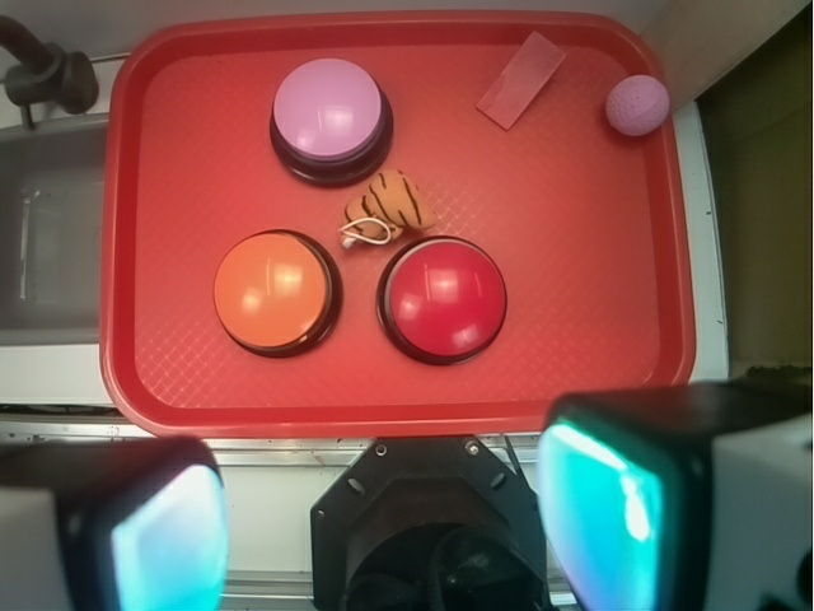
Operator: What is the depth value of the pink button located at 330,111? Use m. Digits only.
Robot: 0.271
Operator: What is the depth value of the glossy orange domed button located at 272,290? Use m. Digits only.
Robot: 0.263
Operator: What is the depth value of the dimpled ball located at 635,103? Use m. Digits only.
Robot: 0.275
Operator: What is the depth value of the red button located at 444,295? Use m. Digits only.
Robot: 0.263
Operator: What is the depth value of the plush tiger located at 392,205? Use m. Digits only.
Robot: 0.256
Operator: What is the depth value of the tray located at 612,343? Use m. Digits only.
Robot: 0.297
